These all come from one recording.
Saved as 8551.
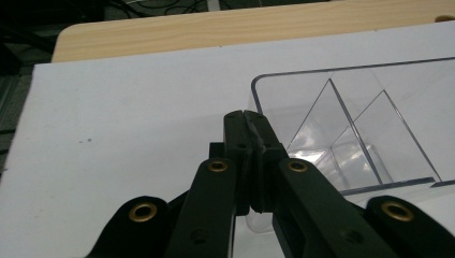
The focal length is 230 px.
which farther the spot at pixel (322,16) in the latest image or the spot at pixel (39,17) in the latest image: the spot at pixel (39,17) in the latest image
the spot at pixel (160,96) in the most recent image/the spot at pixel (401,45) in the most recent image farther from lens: the spot at pixel (401,45) in the most recent image
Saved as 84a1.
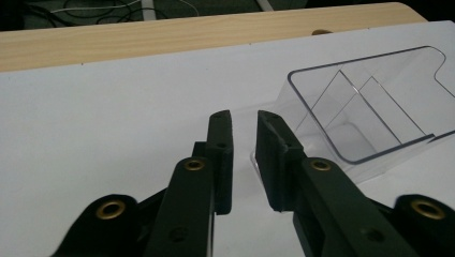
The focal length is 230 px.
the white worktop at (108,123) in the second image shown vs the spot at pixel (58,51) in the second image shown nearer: the white worktop at (108,123) in the second image shown
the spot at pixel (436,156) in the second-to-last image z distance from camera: 21.0cm
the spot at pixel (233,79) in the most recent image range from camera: 26.6cm
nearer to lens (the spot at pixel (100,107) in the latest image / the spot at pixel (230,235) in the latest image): the spot at pixel (230,235) in the latest image
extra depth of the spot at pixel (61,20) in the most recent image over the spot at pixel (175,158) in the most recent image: 99.0cm
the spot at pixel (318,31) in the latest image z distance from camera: 37.6cm
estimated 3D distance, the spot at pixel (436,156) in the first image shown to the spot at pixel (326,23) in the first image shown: 21.9cm
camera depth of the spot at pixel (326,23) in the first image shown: 33.1cm
